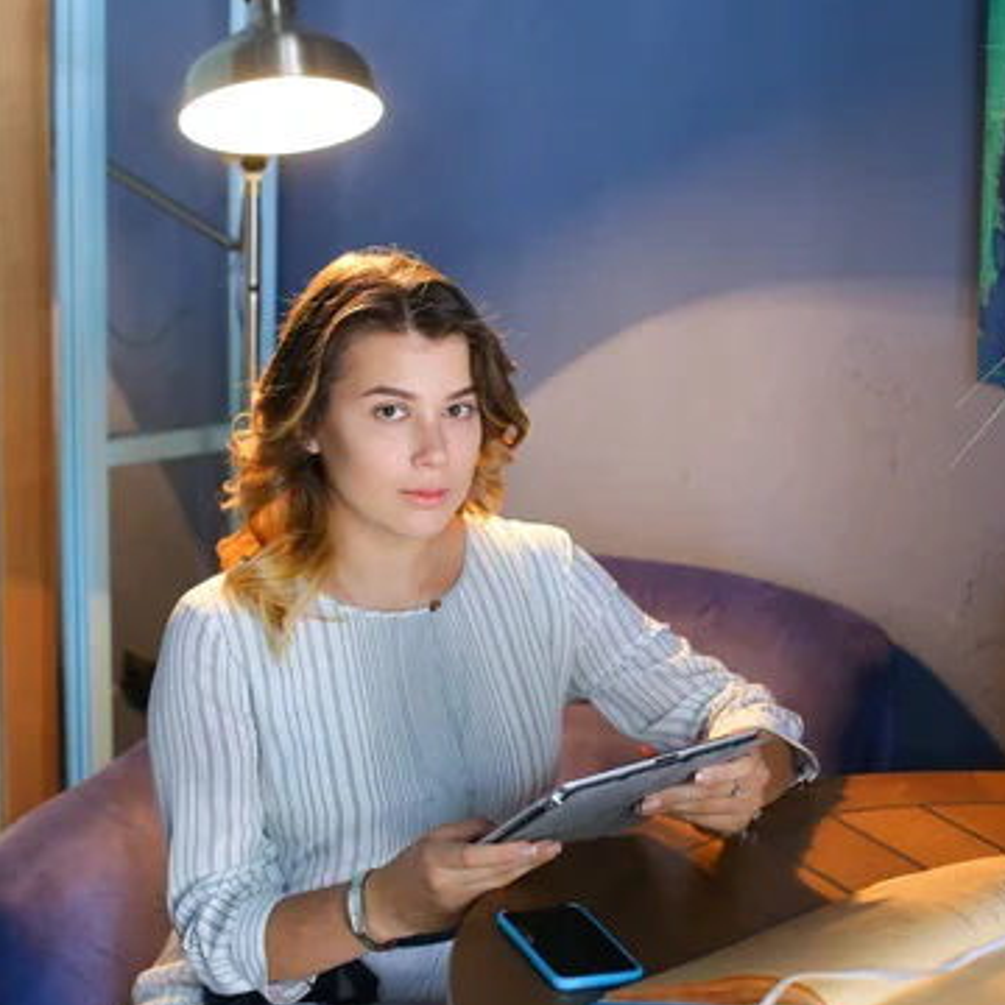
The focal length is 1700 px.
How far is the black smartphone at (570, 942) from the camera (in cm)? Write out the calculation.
Opposite edges: (497, 914), (644, 975)
True span across the view ≈ 10.3 cm
Span in pixels = √((644 − 497)² + (975 − 914)²) = 159 px
Depth = focal length × true span / span in pixels = 1700 × 10.3 / 159 = 110.1 cm
